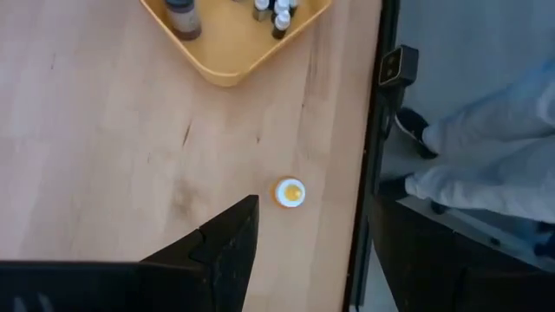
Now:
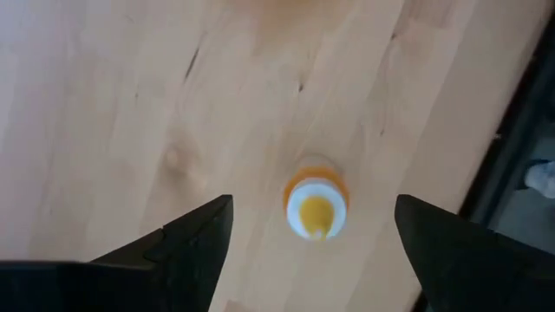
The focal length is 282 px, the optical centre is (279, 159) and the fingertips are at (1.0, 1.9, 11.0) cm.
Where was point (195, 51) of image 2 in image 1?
[187, 127]
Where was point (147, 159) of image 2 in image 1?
[160, 201]
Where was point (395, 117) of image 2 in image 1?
[313, 148]
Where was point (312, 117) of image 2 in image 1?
[268, 155]
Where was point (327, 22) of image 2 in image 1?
[265, 101]
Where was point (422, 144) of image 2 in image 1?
[330, 160]
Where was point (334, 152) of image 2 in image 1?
[285, 172]
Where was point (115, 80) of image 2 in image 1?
[130, 151]
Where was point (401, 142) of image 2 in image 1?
[319, 161]
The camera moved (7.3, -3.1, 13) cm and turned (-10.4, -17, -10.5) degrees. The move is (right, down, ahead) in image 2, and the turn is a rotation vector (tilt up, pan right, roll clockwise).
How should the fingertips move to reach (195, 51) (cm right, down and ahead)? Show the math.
Match in image 1: (187, 127)
Lens distortion: small
With the camera's turn undone = (187, 127) rotated by (10.4, 17, 10.5) degrees = (284, 67)
Parallax in x = 284 - 195 = 89 px
Pixels from centre = 284 - 279 = 5 px
Depth = (focal length * move right - pixels from centre * move ahead) / parallax = (282 * 7.3 - 5 * 13) / 89 = (2058.6 - 65) / 89 = 1993.6 / 89 = 22.4 cm
Right of the camera = (x - centre x) * depth / focal length = (195 - 279) * 22.4 / 282 = -6.7 cm
Down from the camera = (y - centre y) * depth / focal length = (51 - 159) * 22.4 / 282 = -8.6 cm
Offset = (right, down, depth) - fingertips = (-6.7, -8.6, 22.4) - (1.0, 1.9, 11.0) = (-7.7, -10.5, 11.4) cm
Would the fingertips close on that exact spot? no
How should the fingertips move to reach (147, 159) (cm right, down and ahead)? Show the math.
Match in image 1: (160, 201)
Lens distortion: small
With the camera's turn undone = (160, 201) rotated by (10.4, 17, 10.5) degrees = (249, 135)
Parallax in x = 249 - 147 = 102 px
Pixels from centre = 249 - 279 = -30 px
Depth = (focal length * move right - pixels from centre * move ahead) / parallax = (282 * 7.3 - (-30) * 13) / 102 = (2058.6 - (-390)) / 102 = 2448.6 / 102 = 24.0 cm
Right of the camera = (x - centre x) * depth / focal length = (147 - 279) * 24.0 / 282 = -11.2 cm
Down from the camera = (y - centre y) * depth / focal length = (159 - 159) * 24.0 / 282 = 0.0 cm
Offset = (right, down, depth) - fingertips = (-11.2, 0.0, 24.0) - (1.0, 1.9, 11.0) = (-12.2, -1.9, 13.0) cm
Would the fingertips close on that exact spot? no
